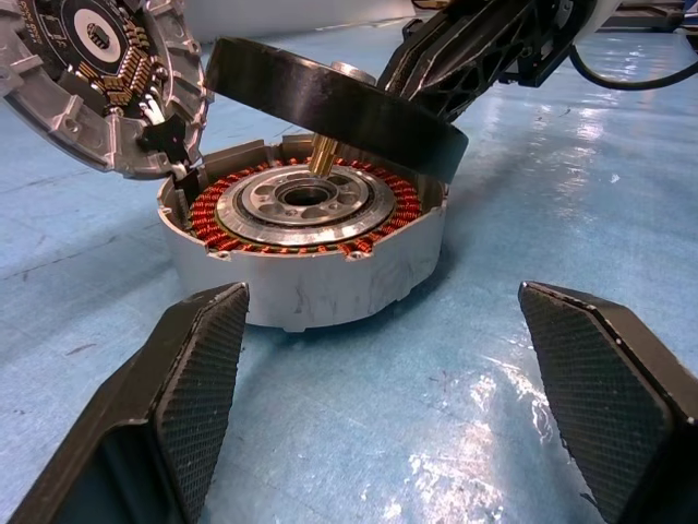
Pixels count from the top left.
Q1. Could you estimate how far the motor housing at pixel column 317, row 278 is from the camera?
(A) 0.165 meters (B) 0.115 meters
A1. (B) 0.115 meters

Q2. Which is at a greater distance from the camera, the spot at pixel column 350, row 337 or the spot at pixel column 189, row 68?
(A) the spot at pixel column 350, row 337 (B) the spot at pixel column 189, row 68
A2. (B) the spot at pixel column 189, row 68

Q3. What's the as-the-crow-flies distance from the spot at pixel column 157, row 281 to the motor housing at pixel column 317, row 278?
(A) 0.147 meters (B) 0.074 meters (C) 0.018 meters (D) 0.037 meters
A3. (B) 0.074 meters

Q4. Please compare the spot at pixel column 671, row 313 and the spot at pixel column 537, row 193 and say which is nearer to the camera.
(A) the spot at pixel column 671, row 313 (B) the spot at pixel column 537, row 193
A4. (A) the spot at pixel column 671, row 313

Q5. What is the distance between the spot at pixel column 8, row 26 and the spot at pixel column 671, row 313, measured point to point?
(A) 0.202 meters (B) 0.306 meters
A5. (A) 0.202 meters

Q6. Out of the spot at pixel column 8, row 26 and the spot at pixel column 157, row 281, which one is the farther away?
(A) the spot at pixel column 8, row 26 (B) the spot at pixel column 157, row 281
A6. (B) the spot at pixel column 157, row 281

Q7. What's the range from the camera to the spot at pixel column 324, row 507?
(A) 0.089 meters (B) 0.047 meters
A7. (A) 0.089 meters

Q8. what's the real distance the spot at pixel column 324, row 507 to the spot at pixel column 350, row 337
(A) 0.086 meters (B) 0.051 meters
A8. (B) 0.051 meters

